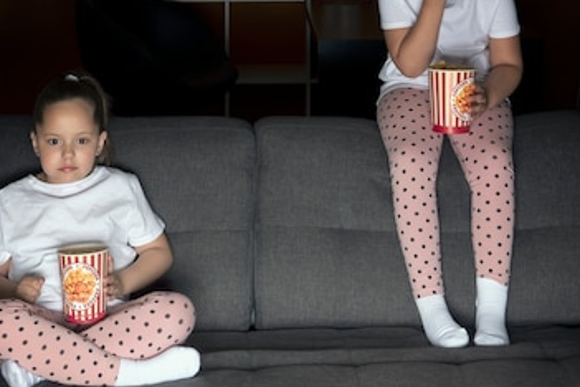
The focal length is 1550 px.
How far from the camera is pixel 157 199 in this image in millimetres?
3349

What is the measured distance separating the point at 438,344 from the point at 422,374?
0.61 feet

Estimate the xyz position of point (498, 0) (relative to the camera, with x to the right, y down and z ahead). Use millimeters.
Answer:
(480, -444, 3591)

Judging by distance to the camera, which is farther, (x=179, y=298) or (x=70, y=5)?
(x=70, y=5)

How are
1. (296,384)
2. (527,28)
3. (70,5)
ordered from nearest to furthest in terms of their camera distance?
1. (296,384)
2. (527,28)
3. (70,5)

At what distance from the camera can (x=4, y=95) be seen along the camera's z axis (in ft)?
25.7

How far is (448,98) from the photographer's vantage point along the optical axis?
3166 millimetres

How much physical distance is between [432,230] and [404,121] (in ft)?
0.93

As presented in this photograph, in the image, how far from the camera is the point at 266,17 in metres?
7.66

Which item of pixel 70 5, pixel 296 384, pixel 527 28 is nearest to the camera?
pixel 296 384

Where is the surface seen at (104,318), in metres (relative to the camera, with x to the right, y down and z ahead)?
(-0.36, 0.25, 3.05)

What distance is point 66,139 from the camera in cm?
316

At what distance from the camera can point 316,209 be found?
339 centimetres

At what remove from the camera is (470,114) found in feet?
10.4

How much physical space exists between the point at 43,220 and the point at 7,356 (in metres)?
0.33

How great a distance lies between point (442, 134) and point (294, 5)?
428 centimetres

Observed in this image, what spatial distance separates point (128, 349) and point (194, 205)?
45 centimetres

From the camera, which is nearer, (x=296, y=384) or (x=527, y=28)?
(x=296, y=384)

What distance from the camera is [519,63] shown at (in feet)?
11.8

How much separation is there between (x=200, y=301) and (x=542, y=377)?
0.76 m

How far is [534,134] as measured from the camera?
138 inches

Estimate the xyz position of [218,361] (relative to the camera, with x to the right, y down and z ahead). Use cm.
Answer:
(-14, 33, 309)
